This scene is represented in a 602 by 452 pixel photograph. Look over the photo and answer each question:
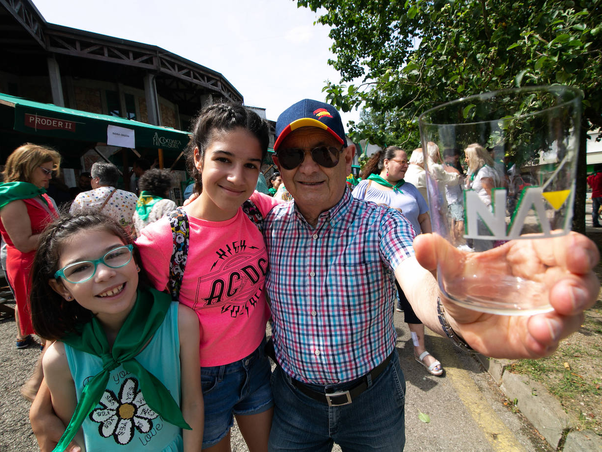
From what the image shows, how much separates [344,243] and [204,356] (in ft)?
2.74

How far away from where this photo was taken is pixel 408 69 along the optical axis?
3.33m

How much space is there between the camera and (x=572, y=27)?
2.33 meters

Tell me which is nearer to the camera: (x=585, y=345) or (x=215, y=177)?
(x=215, y=177)

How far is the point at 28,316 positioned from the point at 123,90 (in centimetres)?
1227

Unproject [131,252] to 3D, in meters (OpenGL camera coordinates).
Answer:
(-0.73, -0.11, -1.37)

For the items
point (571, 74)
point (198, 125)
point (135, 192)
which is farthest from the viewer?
point (135, 192)

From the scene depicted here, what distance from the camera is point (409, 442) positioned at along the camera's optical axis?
7.16 ft

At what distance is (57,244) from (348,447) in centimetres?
155

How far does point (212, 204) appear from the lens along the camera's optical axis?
4.83 ft

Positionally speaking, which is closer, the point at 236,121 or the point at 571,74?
the point at 236,121

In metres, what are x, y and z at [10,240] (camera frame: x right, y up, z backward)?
(-2.84, -0.14, -3.17)

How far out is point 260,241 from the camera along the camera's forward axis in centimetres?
154

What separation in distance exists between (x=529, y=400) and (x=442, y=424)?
67cm

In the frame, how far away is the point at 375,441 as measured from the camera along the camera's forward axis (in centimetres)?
132

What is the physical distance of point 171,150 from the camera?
7.04 metres

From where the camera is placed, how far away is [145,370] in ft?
4.34

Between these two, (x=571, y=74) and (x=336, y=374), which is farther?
(x=571, y=74)

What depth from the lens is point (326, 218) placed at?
137 cm

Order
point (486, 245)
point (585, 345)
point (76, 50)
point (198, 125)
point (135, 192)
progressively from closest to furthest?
1. point (486, 245)
2. point (198, 125)
3. point (585, 345)
4. point (135, 192)
5. point (76, 50)

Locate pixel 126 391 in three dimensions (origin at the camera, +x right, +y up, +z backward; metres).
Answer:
(-0.74, -0.71, -1.36)

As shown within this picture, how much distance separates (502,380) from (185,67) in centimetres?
1394

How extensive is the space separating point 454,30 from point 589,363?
146 inches
